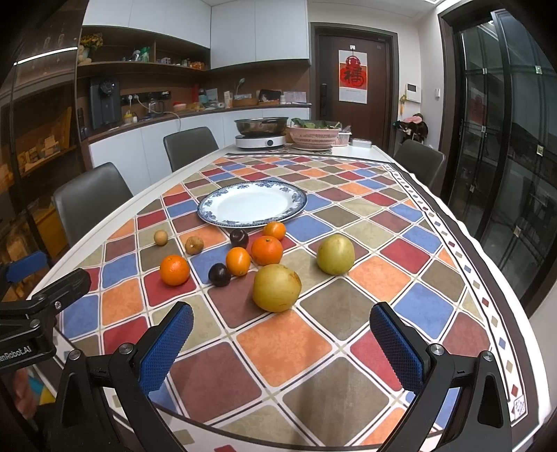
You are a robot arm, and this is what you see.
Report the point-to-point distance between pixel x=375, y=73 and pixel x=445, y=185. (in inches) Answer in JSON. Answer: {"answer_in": 57.9}
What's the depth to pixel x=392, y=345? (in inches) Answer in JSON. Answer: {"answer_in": 3.1}
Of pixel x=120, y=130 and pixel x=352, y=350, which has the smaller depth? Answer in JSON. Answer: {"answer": "pixel x=352, y=350"}
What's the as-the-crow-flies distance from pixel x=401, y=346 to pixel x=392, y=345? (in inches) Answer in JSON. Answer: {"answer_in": 0.4}
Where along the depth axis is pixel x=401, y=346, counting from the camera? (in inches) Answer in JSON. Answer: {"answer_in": 2.8}
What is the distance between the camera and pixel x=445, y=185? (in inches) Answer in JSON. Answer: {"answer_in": 61.9}
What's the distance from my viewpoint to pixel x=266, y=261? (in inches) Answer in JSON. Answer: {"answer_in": 10.4}
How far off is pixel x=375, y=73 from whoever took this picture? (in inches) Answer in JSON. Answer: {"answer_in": 67.9}
